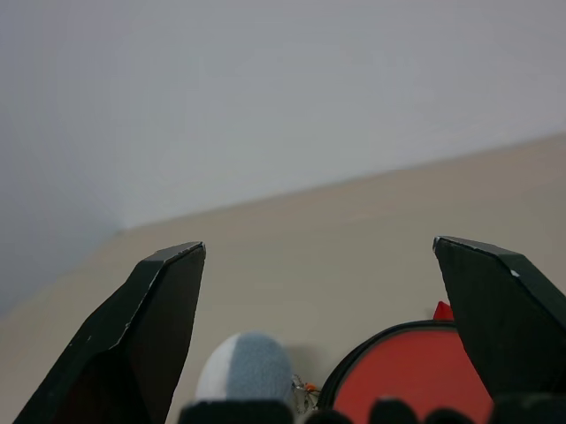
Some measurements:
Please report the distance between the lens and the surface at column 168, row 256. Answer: 8.1cm
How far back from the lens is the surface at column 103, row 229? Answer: 84.1cm
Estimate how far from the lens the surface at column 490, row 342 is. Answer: 7.7cm
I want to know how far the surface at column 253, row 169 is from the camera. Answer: 68.6cm
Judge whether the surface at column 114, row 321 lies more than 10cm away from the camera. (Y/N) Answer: N
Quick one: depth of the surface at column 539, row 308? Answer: 6.3cm
